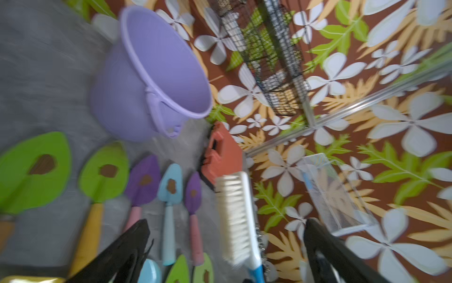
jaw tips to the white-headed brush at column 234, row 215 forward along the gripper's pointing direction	4.7 centimeters
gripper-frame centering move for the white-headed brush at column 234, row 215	1.0 centimeters to the right, 4.6 centimeters down
